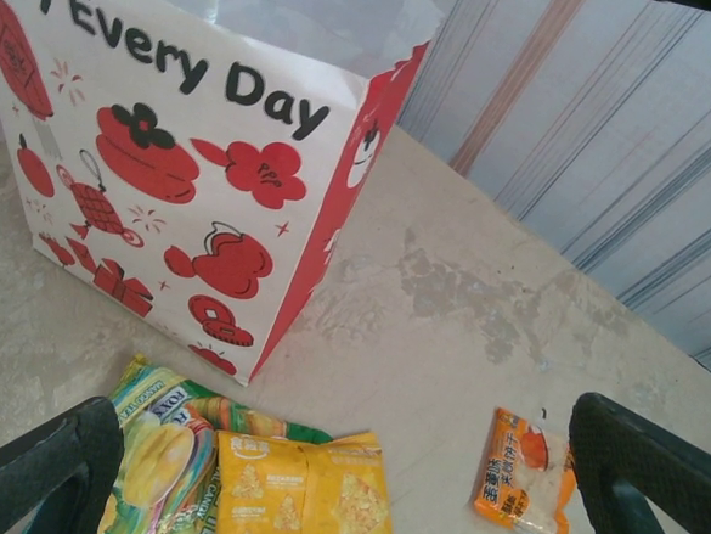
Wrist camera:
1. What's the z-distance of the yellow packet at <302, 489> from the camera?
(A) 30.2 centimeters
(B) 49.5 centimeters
A
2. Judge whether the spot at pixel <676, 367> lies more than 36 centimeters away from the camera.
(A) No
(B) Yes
B
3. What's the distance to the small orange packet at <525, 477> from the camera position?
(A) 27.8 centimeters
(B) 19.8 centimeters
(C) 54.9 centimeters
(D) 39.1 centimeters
D
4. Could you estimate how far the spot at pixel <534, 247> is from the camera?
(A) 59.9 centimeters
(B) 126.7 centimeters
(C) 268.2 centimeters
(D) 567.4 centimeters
A
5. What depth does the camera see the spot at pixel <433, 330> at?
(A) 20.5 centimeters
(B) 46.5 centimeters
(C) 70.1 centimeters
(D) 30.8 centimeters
B
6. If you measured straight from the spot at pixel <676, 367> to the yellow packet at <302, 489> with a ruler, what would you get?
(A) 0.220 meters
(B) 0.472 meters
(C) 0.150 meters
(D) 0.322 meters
B
